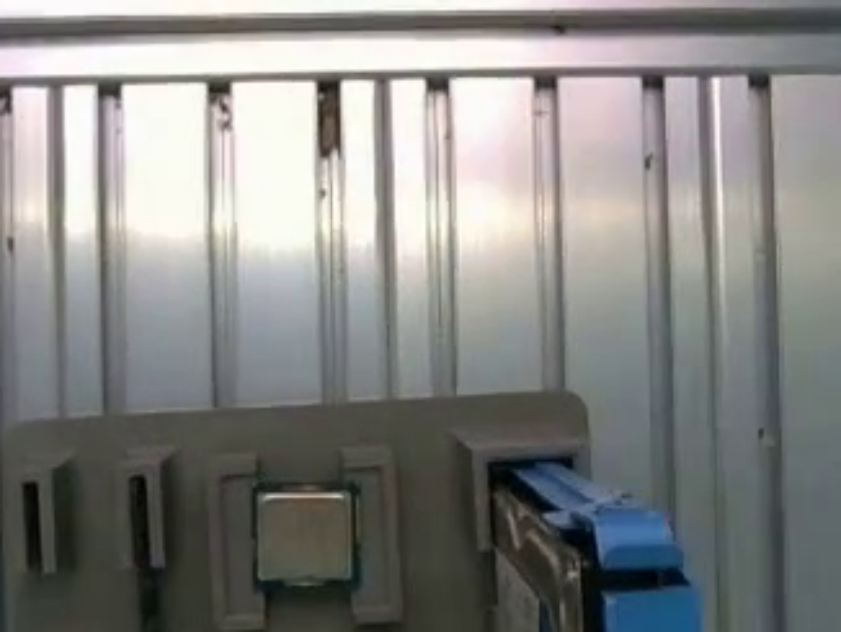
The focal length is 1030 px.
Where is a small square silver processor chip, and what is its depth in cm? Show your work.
Location: (303, 522)
Opposite edges: (256, 535), (354, 535)
Size in the image = 354 - 256 = 98 px
Real size ~ 3.3 cm
Depth = focal length * real size / size in the image = 1030 * 3.3 / 98 = 34.7 cm
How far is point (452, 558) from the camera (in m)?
0.36
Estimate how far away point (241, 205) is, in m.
0.37
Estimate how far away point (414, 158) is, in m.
0.37
